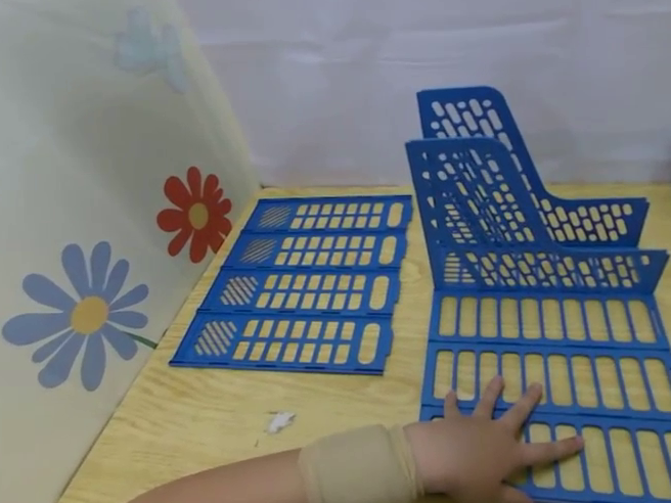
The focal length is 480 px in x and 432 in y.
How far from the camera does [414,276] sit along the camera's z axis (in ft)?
2.05

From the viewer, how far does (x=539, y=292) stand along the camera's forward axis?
54.3 centimetres

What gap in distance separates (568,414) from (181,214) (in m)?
0.54

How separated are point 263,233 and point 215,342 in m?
0.20

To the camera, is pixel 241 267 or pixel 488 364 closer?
pixel 488 364

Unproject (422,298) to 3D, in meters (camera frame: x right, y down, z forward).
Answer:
(0.108, 0.065, 0.592)

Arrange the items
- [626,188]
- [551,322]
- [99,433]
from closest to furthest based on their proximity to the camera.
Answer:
[551,322]
[99,433]
[626,188]

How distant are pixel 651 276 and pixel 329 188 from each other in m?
0.49

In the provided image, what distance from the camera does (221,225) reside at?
765mm

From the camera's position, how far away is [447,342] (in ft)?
1.77

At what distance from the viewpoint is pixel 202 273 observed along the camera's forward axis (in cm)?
72.3

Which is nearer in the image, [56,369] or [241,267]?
[56,369]

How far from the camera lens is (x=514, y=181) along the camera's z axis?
0.43 meters

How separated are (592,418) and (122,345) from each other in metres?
0.52

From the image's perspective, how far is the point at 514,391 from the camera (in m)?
0.48

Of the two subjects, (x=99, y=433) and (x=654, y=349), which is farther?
(x=99, y=433)

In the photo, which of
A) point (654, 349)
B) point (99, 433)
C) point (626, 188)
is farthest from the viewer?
point (626, 188)

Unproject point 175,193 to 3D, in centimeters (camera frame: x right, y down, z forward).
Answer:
(-21.2, -8.7, 67.7)

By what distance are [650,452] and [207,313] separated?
0.52m

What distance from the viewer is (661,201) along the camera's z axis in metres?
0.60

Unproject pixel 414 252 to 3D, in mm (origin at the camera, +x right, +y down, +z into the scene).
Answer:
(109, 2, 655)

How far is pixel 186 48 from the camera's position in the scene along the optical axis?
658mm

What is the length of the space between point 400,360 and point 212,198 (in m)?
0.39
